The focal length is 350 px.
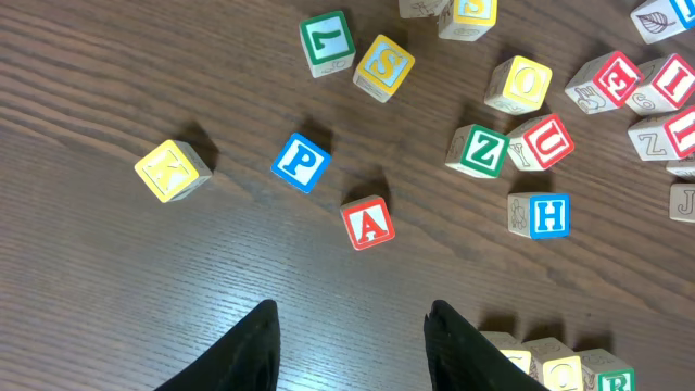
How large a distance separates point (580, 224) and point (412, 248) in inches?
5.55

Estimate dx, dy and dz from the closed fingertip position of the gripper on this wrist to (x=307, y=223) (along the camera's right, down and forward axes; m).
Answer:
(-0.031, -0.013, 0.170)

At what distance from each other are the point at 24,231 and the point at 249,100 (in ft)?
0.61

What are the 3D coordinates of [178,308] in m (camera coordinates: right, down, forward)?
(-0.128, 0.084, 0.261)

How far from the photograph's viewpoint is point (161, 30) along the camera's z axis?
0.815 feet

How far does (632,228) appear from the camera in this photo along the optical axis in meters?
0.29

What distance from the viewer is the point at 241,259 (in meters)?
0.26

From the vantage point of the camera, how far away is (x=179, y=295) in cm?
26.1

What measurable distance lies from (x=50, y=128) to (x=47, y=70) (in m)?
0.04

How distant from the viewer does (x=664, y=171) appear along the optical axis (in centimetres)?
28.8

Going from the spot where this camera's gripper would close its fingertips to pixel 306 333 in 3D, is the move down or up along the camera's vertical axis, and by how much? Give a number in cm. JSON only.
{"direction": "down", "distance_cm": 7.2}

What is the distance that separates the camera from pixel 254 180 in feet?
0.85

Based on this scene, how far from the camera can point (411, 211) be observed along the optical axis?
0.27 meters

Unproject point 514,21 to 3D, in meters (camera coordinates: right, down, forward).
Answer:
(0.127, -0.135, 0.270)

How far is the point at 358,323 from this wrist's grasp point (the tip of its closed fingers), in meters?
0.19

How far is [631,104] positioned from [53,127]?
1.426ft

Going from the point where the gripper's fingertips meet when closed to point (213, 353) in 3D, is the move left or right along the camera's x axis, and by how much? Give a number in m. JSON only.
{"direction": "left", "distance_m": 0.025}

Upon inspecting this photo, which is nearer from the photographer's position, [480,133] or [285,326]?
[480,133]

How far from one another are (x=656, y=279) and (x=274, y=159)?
13.01 inches

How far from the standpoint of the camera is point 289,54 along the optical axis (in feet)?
0.84

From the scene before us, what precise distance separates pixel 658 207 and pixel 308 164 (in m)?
0.29

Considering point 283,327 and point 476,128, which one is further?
point 283,327

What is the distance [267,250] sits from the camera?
264 millimetres

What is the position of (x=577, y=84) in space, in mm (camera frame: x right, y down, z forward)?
(170, -84, 262)
